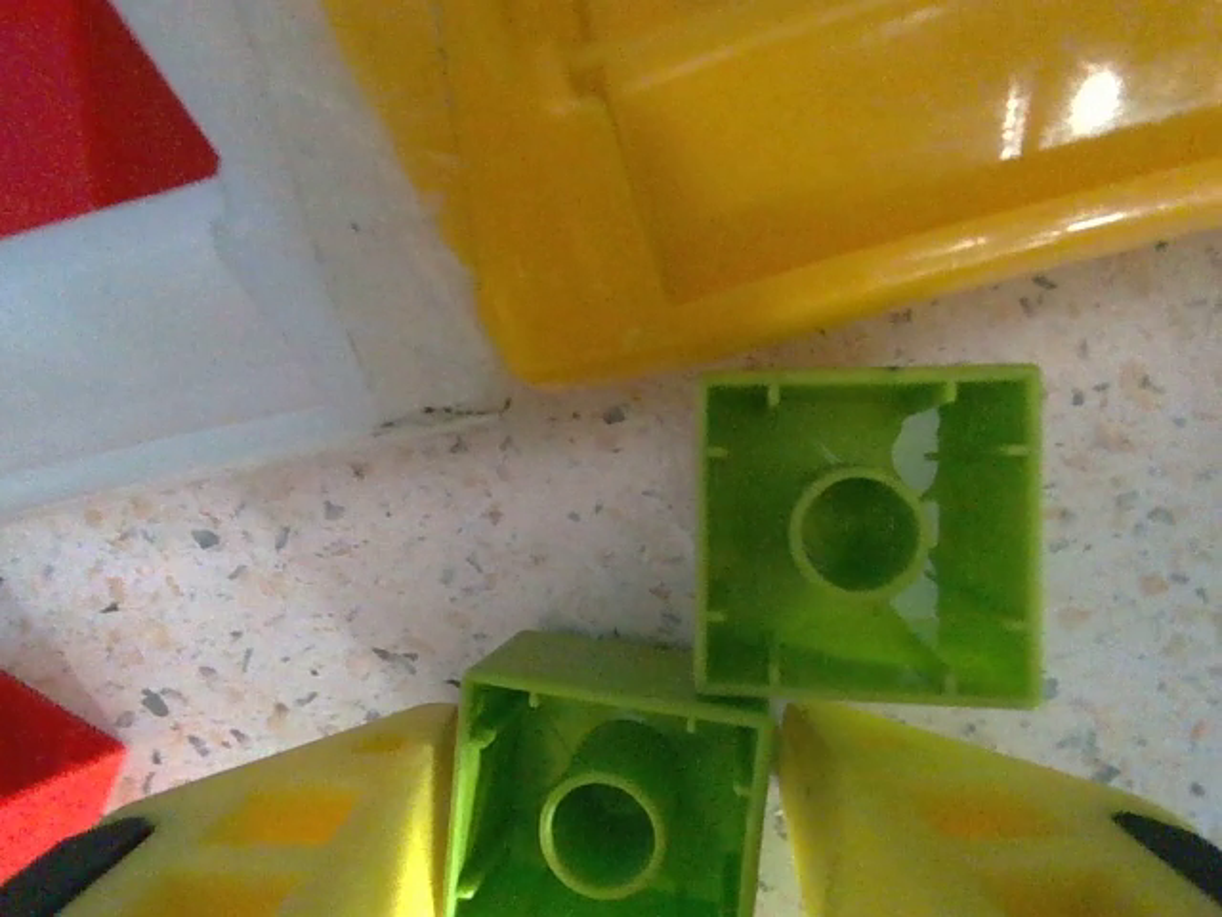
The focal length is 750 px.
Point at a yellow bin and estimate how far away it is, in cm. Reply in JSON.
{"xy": [676, 182], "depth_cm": 5.4}
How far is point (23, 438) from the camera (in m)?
0.073
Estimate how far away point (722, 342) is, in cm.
6.5
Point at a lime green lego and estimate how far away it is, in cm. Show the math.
Location: (871, 495)
Endpoints: (867, 369), (867, 698)
Apparent span = 698 - 369 = 329 px
Physical span ≈ 3.2 cm
Depth = focal length · physical span / apparent span = 750 · 3.2 / 329 = 7.3 cm
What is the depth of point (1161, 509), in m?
0.086
